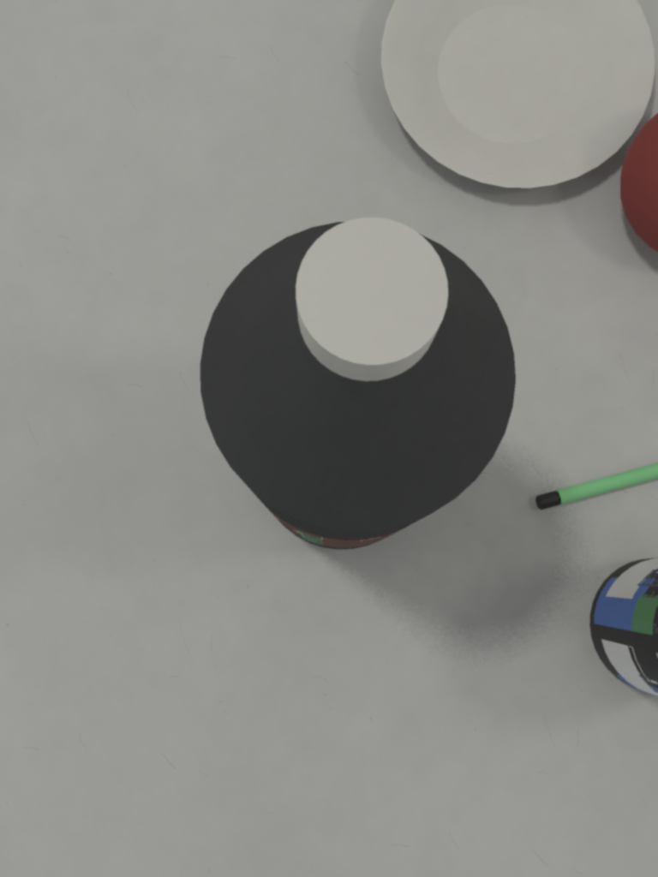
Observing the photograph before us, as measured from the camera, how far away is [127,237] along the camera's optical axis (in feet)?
1.679

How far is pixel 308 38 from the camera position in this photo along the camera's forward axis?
1.732 ft

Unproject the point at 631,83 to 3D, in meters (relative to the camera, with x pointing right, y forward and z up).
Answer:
(0.161, 0.508, 0.189)

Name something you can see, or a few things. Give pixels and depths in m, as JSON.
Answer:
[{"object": "bottle", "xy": [356, 379], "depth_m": 0.201}]

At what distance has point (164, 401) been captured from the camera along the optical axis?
0.500 meters

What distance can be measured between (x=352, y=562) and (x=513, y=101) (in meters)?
0.264

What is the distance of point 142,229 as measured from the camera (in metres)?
0.513

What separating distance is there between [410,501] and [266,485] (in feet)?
0.127

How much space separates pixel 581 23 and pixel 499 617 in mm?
324

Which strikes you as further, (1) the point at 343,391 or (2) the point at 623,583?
(2) the point at 623,583

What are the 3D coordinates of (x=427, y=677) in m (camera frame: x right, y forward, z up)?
(0.049, 0.481, -0.120)

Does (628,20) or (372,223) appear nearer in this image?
(372,223)

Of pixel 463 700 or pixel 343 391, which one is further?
pixel 463 700

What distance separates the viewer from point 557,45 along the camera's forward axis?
0.524m

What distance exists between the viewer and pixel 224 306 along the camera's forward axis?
26.1 cm

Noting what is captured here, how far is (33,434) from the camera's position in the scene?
49.7 centimetres

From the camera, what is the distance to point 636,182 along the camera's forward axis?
46.6 centimetres

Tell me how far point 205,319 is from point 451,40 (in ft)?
0.674
